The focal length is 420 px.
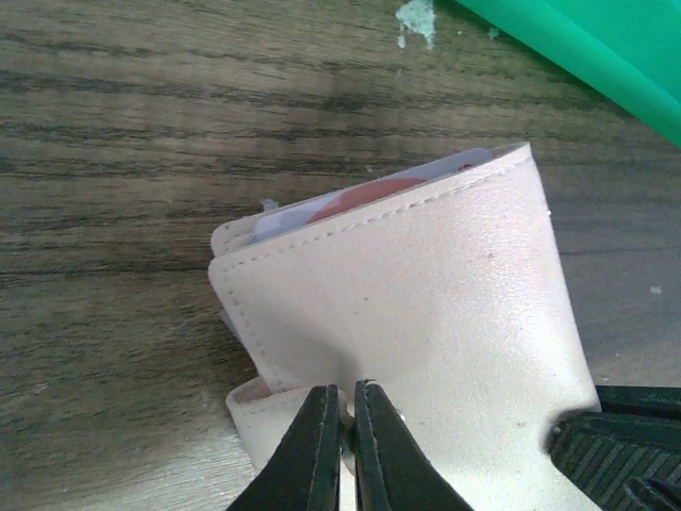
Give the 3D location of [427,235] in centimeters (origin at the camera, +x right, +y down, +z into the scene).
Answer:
(1.7, -0.5, 8.6)

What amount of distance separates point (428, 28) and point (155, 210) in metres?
0.100

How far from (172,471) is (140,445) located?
0.011 meters

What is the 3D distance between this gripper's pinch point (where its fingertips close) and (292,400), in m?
0.014

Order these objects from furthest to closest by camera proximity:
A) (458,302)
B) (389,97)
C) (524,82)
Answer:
(524,82) → (389,97) → (458,302)

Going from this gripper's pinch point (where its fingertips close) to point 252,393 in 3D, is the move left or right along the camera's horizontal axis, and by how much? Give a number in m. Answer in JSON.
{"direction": "left", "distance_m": 0.024}

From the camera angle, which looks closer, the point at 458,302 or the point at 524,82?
the point at 458,302

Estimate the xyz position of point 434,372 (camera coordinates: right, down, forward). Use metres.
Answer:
(0.020, 0.026, 0.094)

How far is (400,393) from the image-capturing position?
9.7cm

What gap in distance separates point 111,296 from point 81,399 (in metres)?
0.025

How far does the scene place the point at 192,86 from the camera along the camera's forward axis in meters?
0.103

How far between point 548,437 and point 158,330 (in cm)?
9.9

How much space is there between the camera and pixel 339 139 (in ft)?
0.399

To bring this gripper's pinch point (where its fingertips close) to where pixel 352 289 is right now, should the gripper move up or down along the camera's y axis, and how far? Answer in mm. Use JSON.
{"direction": "up", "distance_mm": 28}

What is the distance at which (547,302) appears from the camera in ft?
0.298

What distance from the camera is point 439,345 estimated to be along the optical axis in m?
0.093

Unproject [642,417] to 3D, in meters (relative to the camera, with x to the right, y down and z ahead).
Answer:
(0.068, 0.036, 0.095)

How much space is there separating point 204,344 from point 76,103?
0.064 meters

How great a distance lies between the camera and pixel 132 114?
0.322 feet

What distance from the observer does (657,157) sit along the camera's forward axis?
0.623ft

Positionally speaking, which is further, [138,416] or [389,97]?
[389,97]

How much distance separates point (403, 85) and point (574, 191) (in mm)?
87

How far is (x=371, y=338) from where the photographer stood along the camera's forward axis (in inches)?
3.65

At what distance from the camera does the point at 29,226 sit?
91 mm

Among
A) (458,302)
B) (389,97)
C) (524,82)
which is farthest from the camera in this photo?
(524,82)

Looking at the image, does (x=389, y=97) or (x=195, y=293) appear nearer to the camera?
(x=195, y=293)

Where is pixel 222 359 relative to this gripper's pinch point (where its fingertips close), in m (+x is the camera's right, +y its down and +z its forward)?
(-0.033, -0.008, 0.016)
